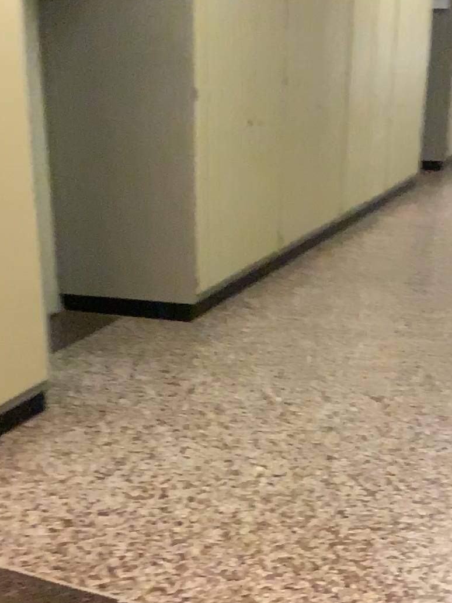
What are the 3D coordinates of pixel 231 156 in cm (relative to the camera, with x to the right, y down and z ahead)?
(3, -74, 491)

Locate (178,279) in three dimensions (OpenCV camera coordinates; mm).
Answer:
(-241, -115, 4837)

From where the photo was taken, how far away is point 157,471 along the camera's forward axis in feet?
10.5

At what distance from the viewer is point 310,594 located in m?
2.49

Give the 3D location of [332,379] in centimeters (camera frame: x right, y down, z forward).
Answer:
(47, 34, 409)

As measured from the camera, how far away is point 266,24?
5.01m

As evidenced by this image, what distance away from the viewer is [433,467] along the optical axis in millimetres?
3254

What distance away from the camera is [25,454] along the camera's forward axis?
3318mm

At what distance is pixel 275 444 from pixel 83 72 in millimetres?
2285

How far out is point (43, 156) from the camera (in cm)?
469

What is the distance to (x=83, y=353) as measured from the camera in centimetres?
442

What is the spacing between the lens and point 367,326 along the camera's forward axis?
15.8 ft

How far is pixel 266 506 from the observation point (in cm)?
297

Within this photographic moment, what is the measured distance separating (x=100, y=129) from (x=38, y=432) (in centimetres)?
185
